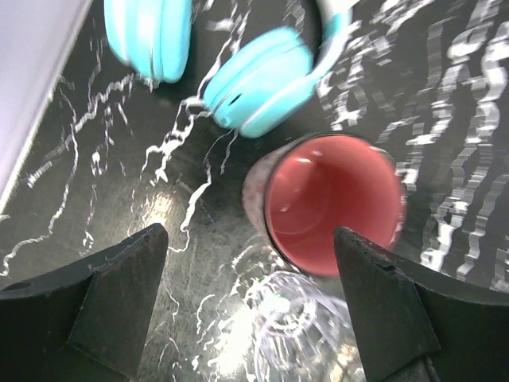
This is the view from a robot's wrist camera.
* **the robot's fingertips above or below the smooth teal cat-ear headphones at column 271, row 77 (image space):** below
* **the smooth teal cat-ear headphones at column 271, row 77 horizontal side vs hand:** right
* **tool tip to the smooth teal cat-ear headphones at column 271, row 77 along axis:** 11.6 cm
